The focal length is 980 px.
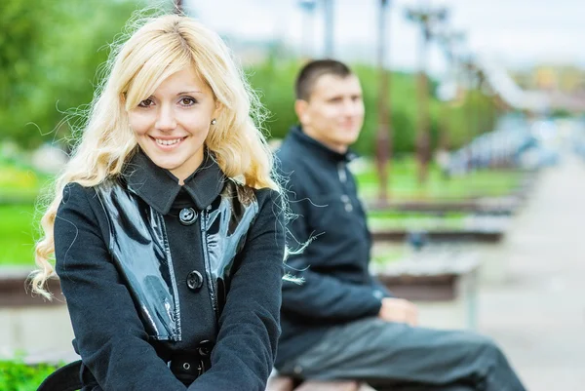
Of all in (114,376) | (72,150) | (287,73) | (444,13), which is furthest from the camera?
(287,73)

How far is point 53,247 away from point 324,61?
7.79 feet

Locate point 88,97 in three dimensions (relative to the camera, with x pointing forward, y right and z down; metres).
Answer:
(34.03, -7.09, -3.39)

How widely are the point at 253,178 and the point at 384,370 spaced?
169 cm

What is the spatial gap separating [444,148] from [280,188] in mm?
36195

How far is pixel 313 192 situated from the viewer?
14.4 ft

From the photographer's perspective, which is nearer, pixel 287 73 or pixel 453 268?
pixel 453 268

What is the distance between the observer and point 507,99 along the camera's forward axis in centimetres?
6475

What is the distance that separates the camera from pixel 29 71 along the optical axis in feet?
56.6

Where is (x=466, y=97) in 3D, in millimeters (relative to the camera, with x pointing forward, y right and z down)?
(48594, 8629, -4882)

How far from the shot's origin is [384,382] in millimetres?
4305

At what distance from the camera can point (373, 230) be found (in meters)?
11.4

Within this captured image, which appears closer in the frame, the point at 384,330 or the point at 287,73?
the point at 384,330

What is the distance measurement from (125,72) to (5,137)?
39527mm

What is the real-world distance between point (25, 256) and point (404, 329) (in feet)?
25.8

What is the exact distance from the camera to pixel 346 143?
4.74 m

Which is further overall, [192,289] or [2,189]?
[2,189]

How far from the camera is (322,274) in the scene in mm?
4379

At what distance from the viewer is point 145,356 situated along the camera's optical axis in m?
2.43

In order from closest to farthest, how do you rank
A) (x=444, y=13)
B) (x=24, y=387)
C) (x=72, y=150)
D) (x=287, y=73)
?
(x=72, y=150) → (x=24, y=387) → (x=444, y=13) → (x=287, y=73)

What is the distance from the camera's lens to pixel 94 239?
100 inches

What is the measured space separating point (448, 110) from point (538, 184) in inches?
373

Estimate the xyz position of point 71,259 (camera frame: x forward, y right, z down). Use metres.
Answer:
(2.49, -0.56, 0.16)
